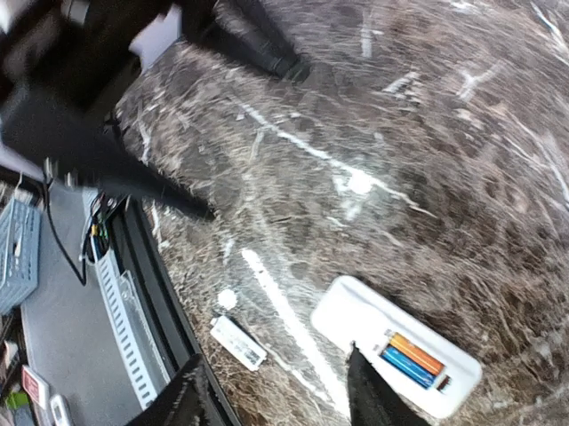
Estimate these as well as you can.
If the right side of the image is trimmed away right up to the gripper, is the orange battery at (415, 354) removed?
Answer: yes
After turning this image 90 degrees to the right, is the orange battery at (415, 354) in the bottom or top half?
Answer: bottom
